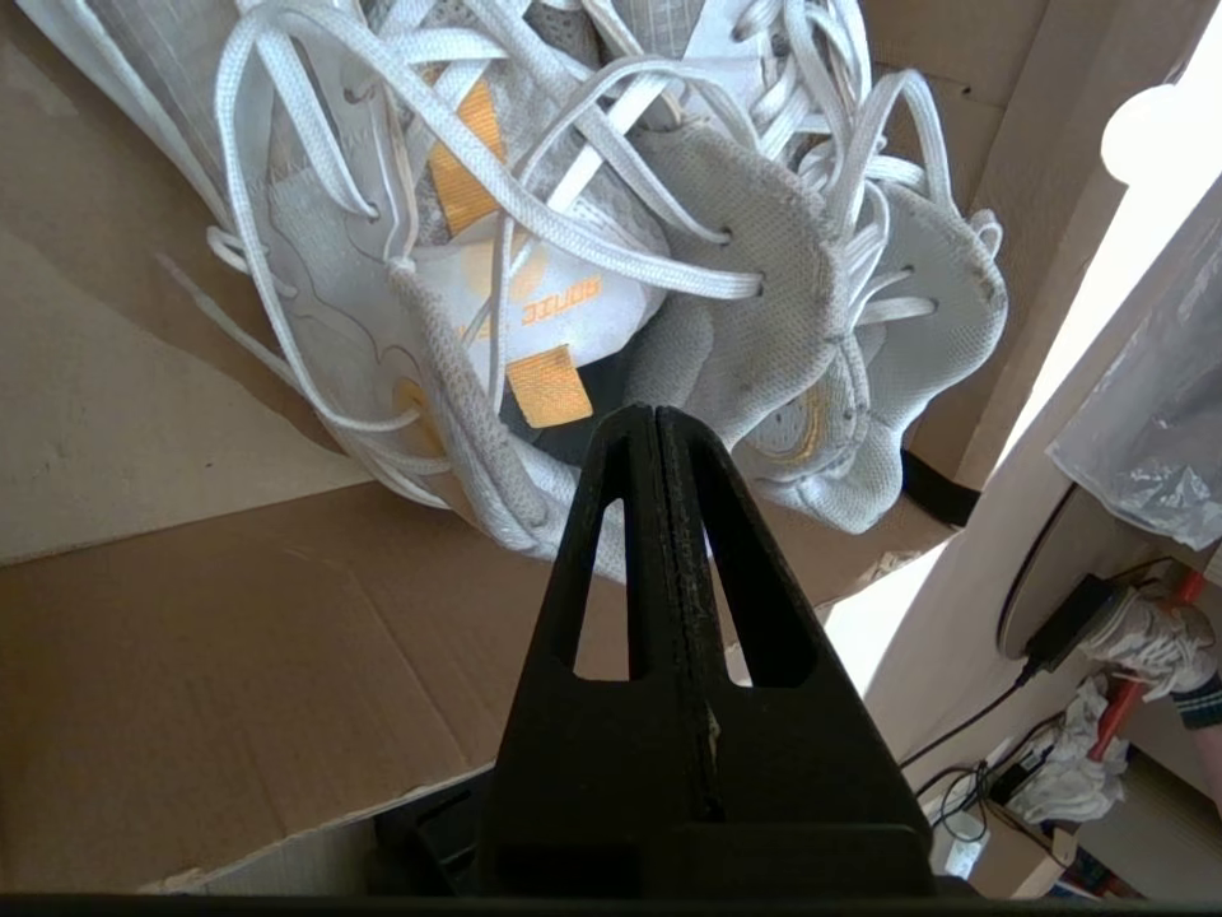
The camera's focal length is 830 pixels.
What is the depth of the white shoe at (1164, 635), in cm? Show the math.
Physical size ≈ 12.0 cm
Opposite edges: (1134, 676), (1188, 605)
Size in pixels = √((1188 − 1134)² + (676 − 605)²) = 89 px
Distance from the camera = focal length × physical size ÷ size in pixels = 830 × 12.0 ÷ 89 = 111.9 cm
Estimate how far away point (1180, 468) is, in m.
0.76
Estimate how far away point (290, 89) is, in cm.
13.6
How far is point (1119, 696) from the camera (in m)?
1.43
